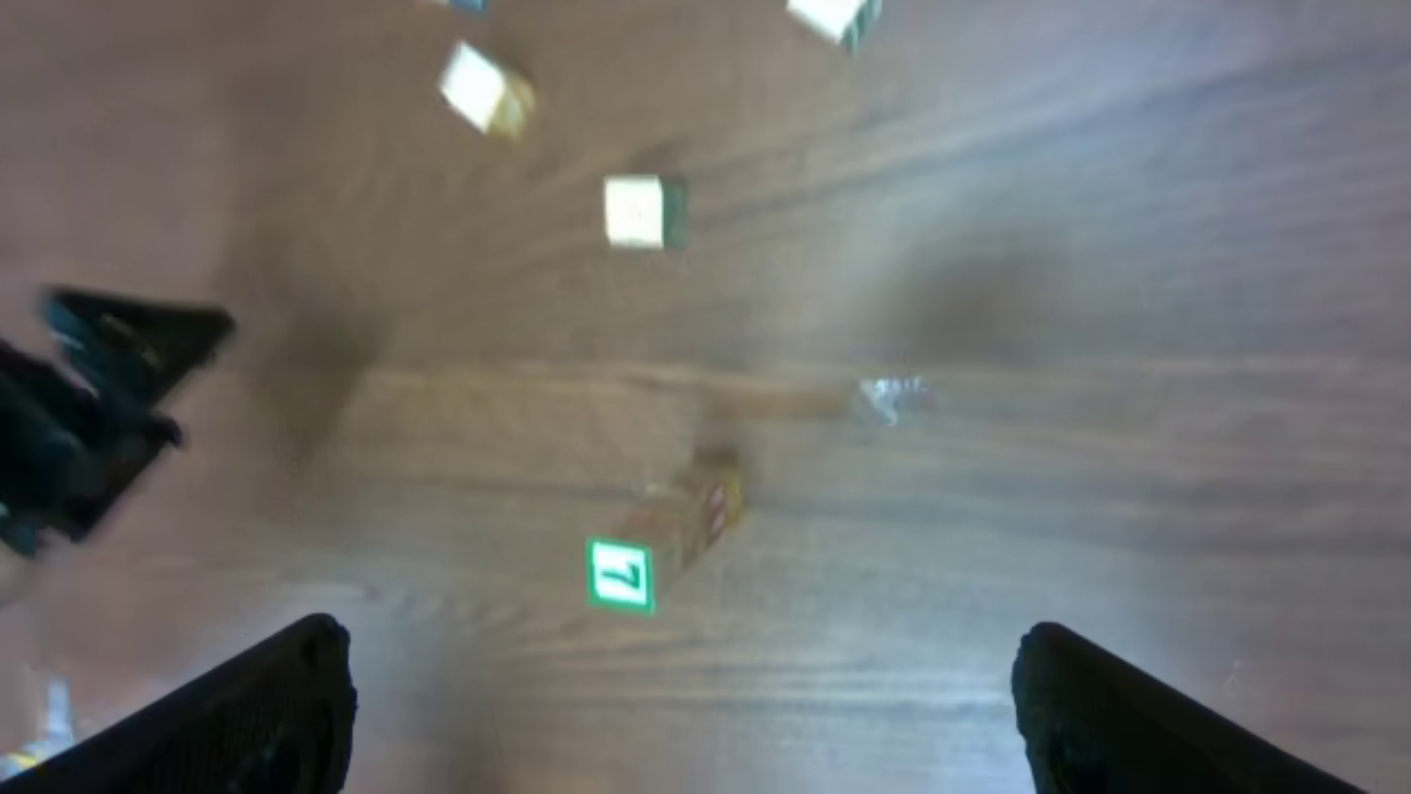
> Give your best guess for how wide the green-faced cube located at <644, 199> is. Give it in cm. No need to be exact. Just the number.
4
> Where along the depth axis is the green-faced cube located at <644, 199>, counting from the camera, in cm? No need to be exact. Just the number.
36
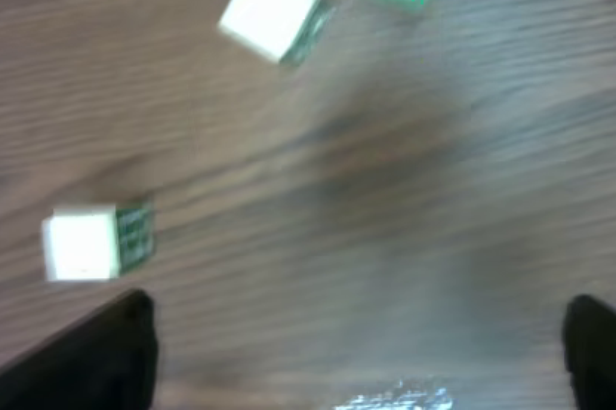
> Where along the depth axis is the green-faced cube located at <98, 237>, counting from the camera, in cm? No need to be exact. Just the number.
21
